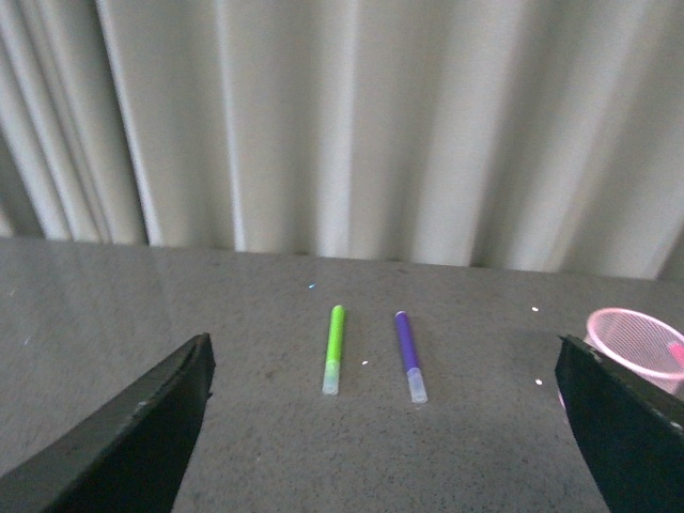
- nearer of the point at (10, 269) and the point at (51, 434): the point at (51, 434)
- nearer of the point at (511, 352) and the point at (168, 440): the point at (168, 440)
- the point at (675, 174) / the point at (329, 180) distance: 48.4 centimeters
- the point at (329, 180) depth from viewpoint: 61.7 centimeters
- the point at (675, 174) camera distance: 58.8 centimeters
- range the point at (387, 229) to the point at (51, 434): 48.3 centimeters
- the point at (387, 229) distance from lens: 66.3 centimeters
